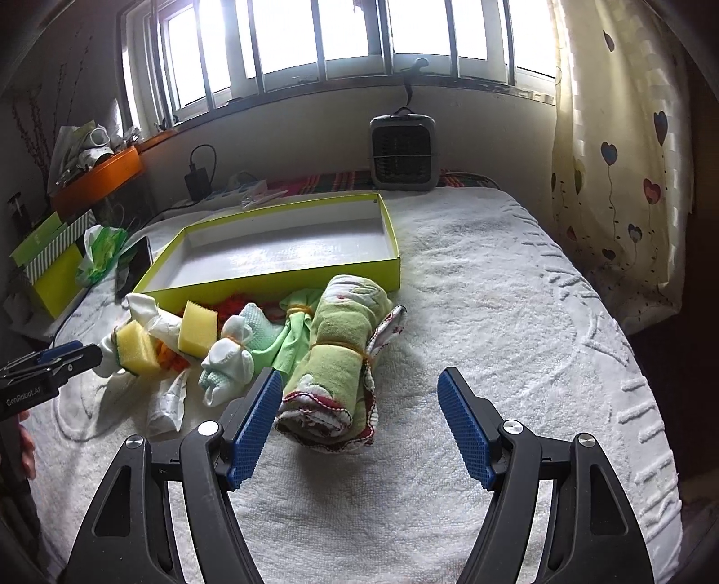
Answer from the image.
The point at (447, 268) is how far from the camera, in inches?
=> 10.0 inches from the camera.
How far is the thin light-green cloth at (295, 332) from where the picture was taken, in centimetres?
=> 17.9 centimetres, roughly.
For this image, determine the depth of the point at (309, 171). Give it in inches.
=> The point at (309, 171) sits about 22.5 inches away.
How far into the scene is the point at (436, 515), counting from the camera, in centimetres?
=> 10.8 centimetres or so.
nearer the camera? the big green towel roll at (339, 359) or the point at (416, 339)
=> I'd say the big green towel roll at (339, 359).
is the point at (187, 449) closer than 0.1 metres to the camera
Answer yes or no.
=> yes
